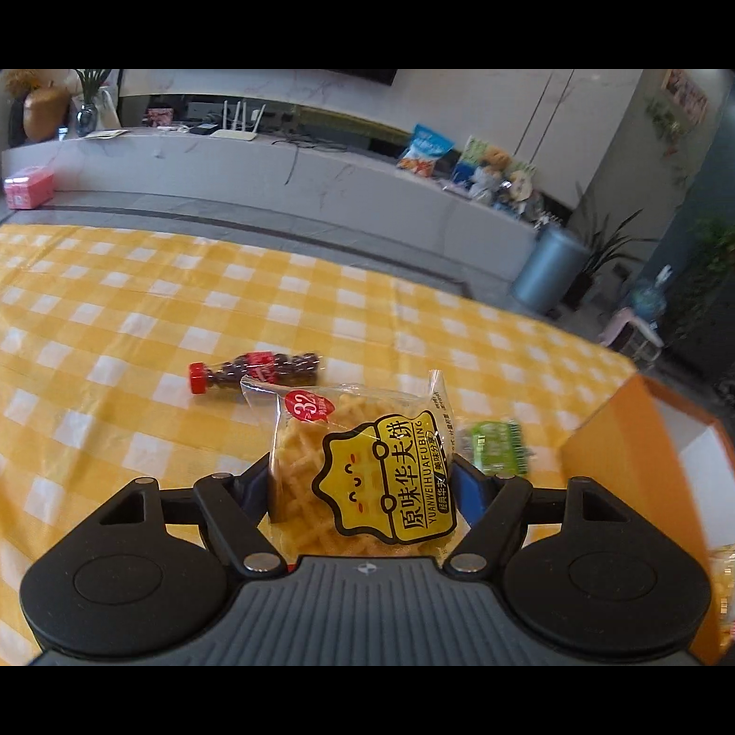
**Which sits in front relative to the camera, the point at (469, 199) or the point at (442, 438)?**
point at (442, 438)

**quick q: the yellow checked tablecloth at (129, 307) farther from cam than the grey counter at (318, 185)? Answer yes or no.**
No

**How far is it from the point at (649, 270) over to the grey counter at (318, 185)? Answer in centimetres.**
218.5

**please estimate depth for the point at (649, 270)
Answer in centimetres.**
176.9

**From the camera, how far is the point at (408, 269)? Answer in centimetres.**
137.9

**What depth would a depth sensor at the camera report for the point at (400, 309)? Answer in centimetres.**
38.3

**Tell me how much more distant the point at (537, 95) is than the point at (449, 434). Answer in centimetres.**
103.5

